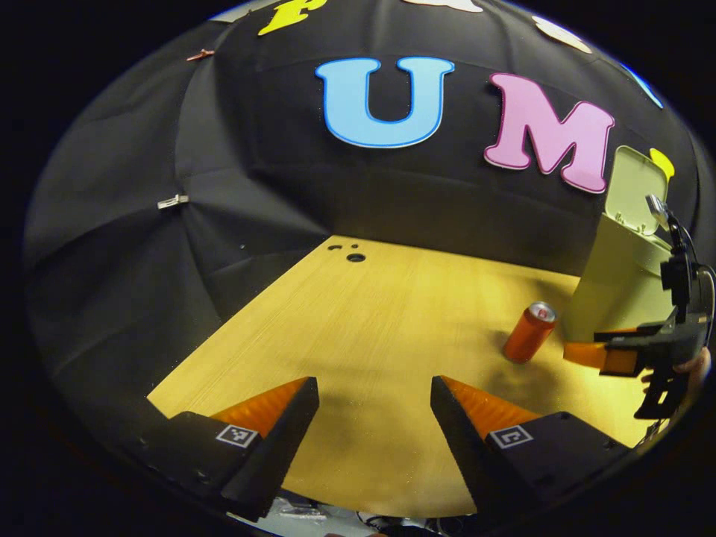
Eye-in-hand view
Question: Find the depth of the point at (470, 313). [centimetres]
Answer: 45.8 centimeters

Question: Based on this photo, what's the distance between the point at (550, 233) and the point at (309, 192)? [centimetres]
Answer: 70.5 centimeters

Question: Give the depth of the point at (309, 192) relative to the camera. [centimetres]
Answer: 65.5 centimeters

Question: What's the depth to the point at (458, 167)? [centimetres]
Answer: 49.4 centimeters

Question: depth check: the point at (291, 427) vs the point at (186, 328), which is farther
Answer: The point at (186, 328)

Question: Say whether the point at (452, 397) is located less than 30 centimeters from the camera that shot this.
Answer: Yes

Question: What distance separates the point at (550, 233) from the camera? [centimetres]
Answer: 49.6 centimeters

